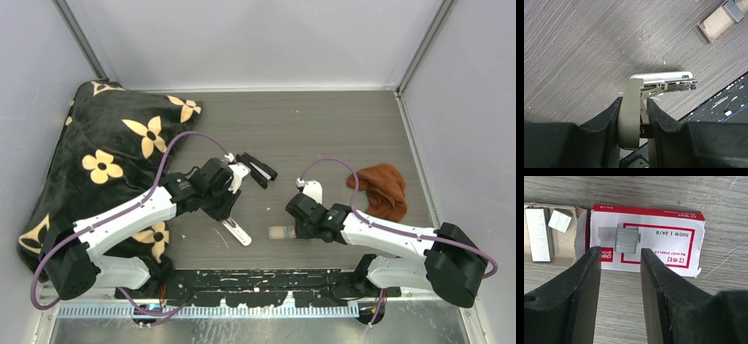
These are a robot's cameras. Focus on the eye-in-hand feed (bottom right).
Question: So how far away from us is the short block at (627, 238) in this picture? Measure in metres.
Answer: Estimated at 0.150 metres.

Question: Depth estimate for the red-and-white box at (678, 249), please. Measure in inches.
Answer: 6.0 inches from the camera.

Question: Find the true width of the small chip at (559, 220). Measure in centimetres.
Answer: It's about 1.3 centimetres across.

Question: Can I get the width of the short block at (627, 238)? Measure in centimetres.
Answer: It's about 1.3 centimetres across.

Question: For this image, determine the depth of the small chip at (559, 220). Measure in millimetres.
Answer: The depth is 157 millimetres.

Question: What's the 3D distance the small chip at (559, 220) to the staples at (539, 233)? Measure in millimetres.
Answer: About 16 millimetres, straight-line.

